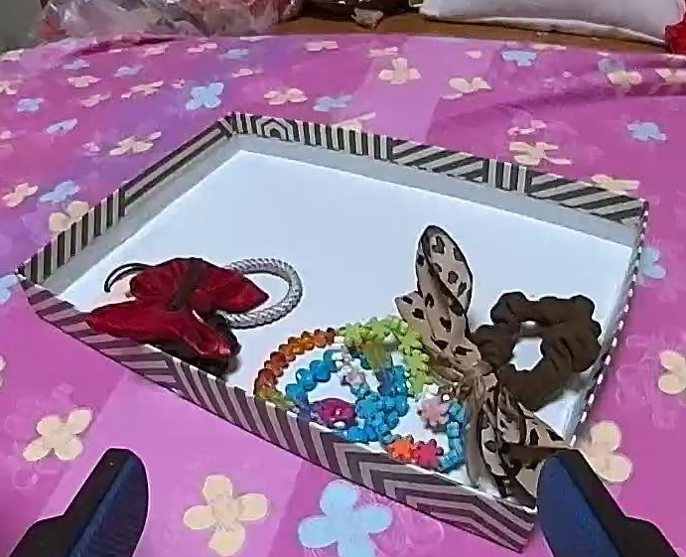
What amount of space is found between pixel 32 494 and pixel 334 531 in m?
0.152

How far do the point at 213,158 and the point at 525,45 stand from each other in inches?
16.07

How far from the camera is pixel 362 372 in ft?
0.955

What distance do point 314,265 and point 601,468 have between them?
0.206m

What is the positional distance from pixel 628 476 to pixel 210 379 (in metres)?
0.193

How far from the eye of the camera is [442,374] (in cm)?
28.5

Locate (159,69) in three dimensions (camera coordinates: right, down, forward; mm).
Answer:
(-232, -268, 724)

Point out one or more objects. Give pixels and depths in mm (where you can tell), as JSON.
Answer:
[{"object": "leopard-print ribbon bow", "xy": [443, 305], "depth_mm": 294}, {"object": "brown fabric scrunchie", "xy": [547, 335], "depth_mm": 279}, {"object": "grey elastic hair tie", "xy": [292, 286]}, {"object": "white floor", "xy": [328, 231], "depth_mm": 400}]

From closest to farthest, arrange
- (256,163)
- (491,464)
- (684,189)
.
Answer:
(491,464) < (684,189) < (256,163)

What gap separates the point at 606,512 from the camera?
89 millimetres

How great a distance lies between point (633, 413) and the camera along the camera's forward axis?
0.882ft

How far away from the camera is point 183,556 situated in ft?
0.773

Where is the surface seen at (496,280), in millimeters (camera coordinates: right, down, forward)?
(90, 1, 350)

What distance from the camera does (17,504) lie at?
0.848 ft

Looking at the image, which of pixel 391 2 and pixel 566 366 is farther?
pixel 391 2

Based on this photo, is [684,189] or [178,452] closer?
[178,452]

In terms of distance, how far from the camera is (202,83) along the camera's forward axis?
65.2cm

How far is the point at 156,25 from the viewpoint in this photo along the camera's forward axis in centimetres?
89.0
